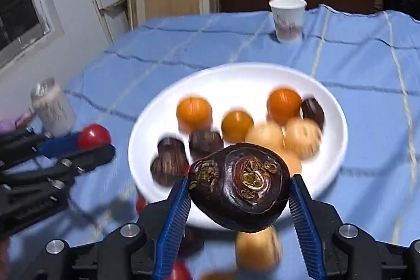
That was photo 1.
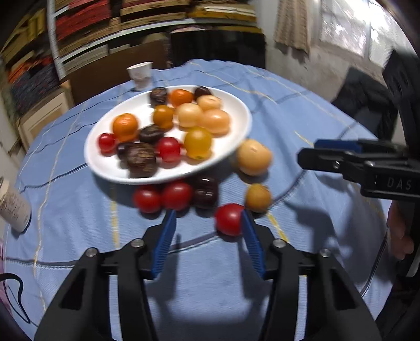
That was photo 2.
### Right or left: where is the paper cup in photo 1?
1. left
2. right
2

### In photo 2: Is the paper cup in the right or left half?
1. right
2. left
2

